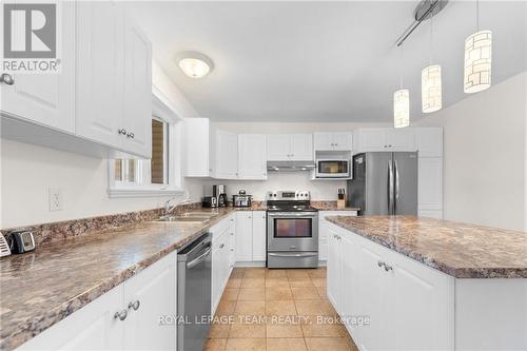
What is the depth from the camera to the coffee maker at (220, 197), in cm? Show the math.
Edges: (217, 184), (222, 207)
Physical size across the line of sight ≈ 39.8 cm
Apparent size = √((222 − 217)² + (207 − 184)²) = 24 px
Focal length ≈ 240 px
Depth = focal length × physical size ÷ apparent size = 240 × 39.8 ÷ 24 = 398.0 cm
